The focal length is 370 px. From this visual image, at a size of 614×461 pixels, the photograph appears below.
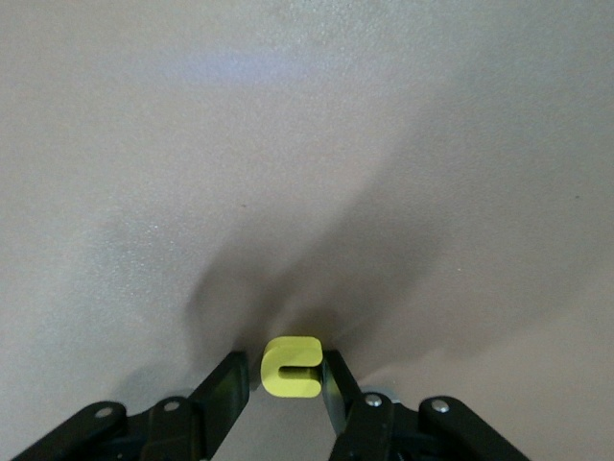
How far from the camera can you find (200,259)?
0.142 meters

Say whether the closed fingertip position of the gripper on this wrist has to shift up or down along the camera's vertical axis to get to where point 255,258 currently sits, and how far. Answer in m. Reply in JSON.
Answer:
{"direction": "up", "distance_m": 0.050}

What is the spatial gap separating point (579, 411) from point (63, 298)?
0.222m

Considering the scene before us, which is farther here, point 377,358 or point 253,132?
point 377,358

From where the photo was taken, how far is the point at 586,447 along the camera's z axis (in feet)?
0.545

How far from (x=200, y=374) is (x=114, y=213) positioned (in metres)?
0.073

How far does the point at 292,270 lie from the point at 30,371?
4.64 inches

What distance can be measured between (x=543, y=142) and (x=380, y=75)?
0.211 ft

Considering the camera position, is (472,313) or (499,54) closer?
(499,54)

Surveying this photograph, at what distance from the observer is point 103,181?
0.134 metres

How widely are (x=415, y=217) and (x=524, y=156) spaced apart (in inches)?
1.75

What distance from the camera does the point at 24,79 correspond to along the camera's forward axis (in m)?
0.126

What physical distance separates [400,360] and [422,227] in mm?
57

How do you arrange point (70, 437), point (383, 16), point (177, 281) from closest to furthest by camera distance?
1. point (70, 437)
2. point (383, 16)
3. point (177, 281)

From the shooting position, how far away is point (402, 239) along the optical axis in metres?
0.141

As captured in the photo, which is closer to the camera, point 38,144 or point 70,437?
point 70,437

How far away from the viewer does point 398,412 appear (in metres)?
0.115

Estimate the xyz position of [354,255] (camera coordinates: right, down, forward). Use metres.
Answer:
(0.017, 0.009, 0.142)

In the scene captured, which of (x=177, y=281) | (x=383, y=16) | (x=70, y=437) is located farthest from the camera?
(x=177, y=281)

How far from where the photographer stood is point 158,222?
0.453 feet

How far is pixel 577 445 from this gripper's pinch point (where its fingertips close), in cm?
13.6

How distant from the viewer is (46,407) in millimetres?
157

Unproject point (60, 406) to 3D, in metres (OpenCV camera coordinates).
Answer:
(-0.106, 0.075, 0.157)

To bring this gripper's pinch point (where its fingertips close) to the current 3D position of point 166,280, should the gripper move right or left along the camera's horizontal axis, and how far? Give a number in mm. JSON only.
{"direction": "left", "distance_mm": 45}

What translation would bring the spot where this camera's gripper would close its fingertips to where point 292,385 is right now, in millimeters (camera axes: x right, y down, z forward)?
(4, 0, -20)

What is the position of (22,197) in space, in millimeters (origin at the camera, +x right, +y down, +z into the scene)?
(-105, -13, 135)

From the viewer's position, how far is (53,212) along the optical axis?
136 millimetres
